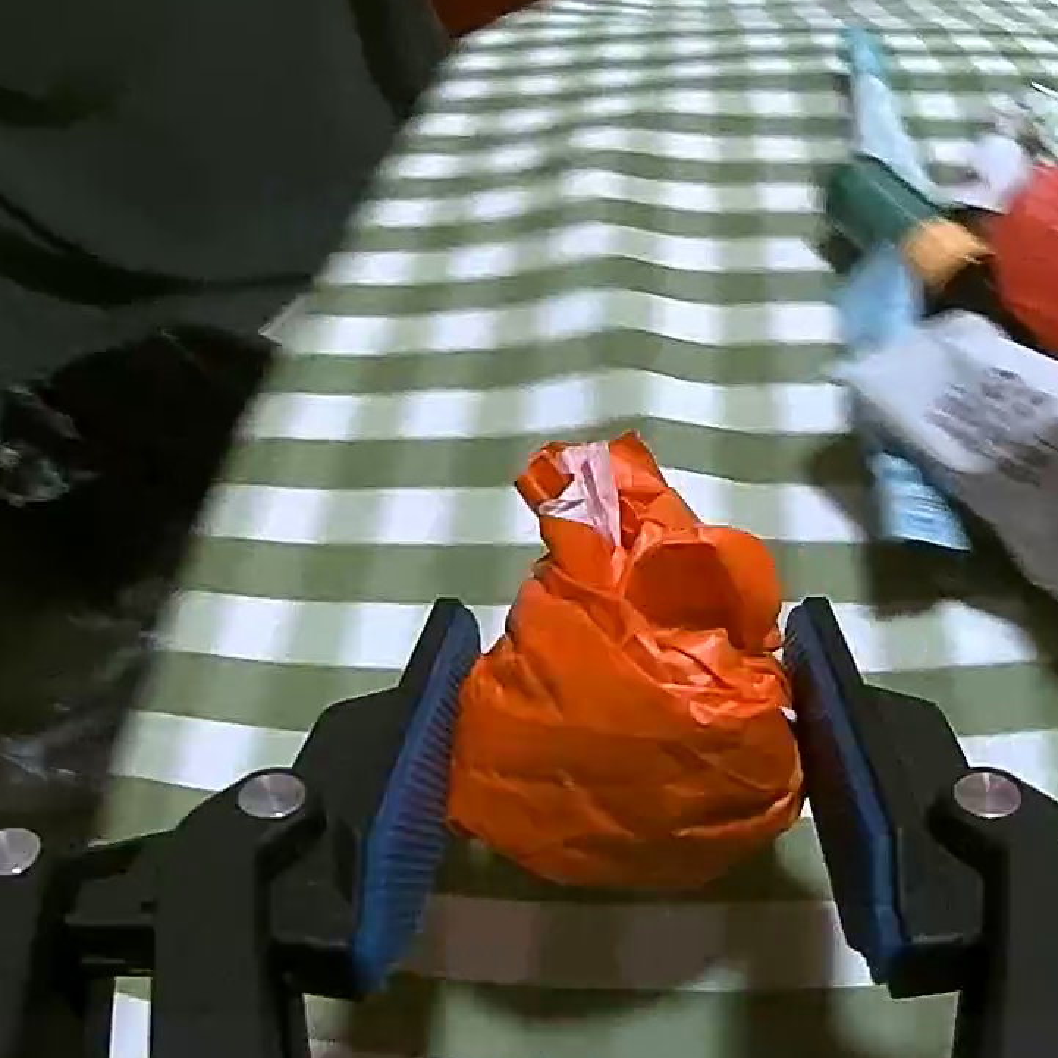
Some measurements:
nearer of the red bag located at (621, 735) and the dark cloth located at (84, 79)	the red bag
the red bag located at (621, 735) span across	3.4 cm
